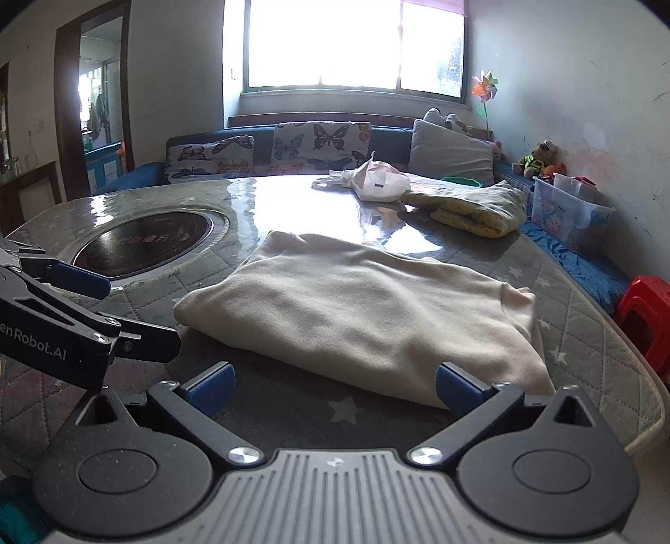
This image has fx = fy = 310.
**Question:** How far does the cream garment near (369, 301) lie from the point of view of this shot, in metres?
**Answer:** 0.231

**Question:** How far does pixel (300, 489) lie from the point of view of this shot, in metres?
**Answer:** 0.046

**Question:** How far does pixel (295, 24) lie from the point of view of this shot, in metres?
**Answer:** 2.018

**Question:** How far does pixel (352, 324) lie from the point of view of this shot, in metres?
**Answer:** 0.207

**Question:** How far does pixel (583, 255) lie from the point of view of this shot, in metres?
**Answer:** 1.089

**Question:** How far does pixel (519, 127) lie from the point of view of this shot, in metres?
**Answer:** 1.734

